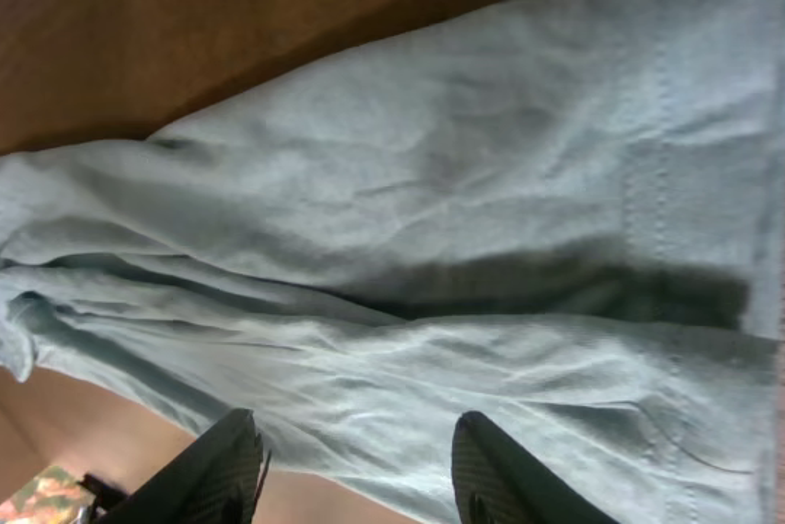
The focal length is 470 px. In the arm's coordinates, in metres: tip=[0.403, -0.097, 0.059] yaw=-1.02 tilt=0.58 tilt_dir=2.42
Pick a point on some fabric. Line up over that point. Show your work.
Fabric: at (454, 227)
Going straight down, the gripper lands at: (475, 271)
Error right in the image ≈ -0.008 m
Error up in the image ≈ 0.012 m
Image right, in the arm's axes = (cos(yaw), sin(yaw)) = (cos(-1.02), sin(-1.02)) = (0.523, -0.852)
Image up, in the arm's axes = (-sin(yaw), cos(yaw)) = (0.852, 0.523)
Move = error right × image right + error up × image up = -0.008 × (0.523, -0.852) + 0.012 × (0.852, 0.523) = (0.006, 0.013) m
Target = tip + move = (0.403, -0.097) + (0.006, 0.013) = (0.409, -0.084) m
Distance to move = √(0.006² + 0.013²) = 0.014 m
Lined up before moving (within 0.02 m)? 0.014 < 0.02, so yes
